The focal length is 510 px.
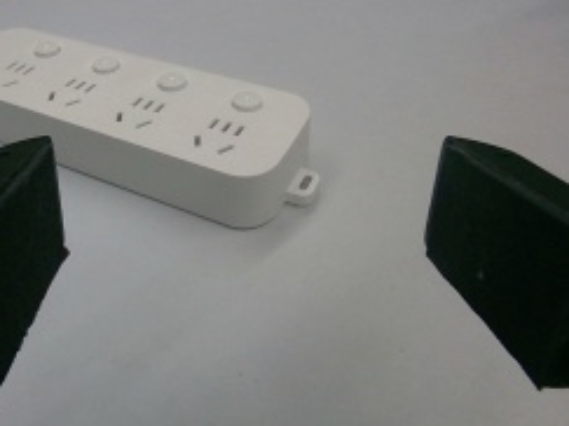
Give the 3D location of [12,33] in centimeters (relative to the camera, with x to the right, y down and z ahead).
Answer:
(-16.5, -10.9, 28.4)

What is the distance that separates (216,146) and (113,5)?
0.245 meters

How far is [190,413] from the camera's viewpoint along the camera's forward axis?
6.65 inches

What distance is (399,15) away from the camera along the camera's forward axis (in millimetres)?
394

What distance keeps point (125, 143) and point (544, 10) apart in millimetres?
348

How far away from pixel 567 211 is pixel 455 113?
0.235 meters

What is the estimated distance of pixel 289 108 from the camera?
0.244 m

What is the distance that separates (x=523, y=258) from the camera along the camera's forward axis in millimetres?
88

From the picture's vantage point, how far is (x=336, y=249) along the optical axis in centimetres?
22.4

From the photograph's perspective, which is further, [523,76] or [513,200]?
[523,76]

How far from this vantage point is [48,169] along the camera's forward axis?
0.093 meters

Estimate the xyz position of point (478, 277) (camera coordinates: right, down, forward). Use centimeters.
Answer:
(3.4, 1.1, 9.8)

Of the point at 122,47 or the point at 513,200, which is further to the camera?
the point at 122,47

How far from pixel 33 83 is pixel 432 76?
0.782 feet

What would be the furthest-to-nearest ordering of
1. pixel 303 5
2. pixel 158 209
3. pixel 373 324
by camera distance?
pixel 303 5, pixel 158 209, pixel 373 324

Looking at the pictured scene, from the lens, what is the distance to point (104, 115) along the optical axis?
231mm

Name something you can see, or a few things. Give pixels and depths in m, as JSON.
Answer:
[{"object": "power strip", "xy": [132, 120], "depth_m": 0.229}]

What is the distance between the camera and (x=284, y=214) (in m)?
0.238
